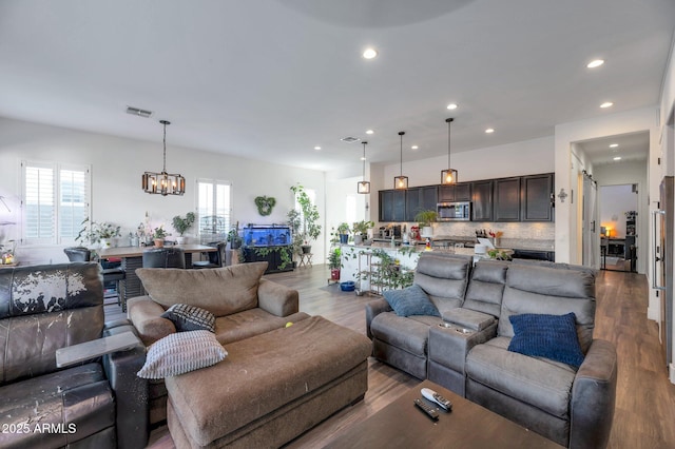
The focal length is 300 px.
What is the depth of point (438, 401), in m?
1.644
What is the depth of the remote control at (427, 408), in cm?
156.6
